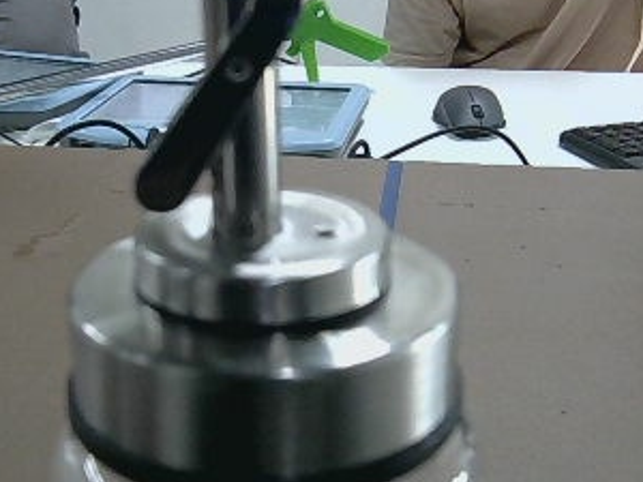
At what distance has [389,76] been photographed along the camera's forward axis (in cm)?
130.9

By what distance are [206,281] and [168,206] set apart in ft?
0.04

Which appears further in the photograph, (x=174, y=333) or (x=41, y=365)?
(x=41, y=365)

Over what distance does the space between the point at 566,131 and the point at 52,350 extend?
72.4 cm

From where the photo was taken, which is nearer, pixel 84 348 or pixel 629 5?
pixel 84 348

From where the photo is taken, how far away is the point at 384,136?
3.499 feet

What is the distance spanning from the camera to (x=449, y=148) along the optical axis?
101.9 cm

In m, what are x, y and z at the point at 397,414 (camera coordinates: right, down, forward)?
(0.009, 0.020, 0.115)

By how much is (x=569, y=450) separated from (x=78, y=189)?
14.41 inches

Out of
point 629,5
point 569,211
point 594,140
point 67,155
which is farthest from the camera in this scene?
point 629,5

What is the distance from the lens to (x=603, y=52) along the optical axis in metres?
1.44

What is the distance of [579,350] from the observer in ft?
1.48

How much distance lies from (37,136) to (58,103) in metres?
0.06

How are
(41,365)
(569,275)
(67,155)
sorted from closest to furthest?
(41,365) < (569,275) < (67,155)

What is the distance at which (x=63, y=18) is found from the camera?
1.58m

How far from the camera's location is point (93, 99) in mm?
1085

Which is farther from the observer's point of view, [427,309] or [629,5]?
[629,5]

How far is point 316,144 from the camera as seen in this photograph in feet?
3.11

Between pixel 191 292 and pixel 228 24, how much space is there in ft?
0.10

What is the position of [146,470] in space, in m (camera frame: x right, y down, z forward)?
(-0.020, 0.027, 0.114)

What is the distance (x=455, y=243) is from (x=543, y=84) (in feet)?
2.48

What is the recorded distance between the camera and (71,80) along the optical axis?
1.09 meters

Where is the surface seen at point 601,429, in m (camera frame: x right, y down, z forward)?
(0.109, 0.074, 0.393)
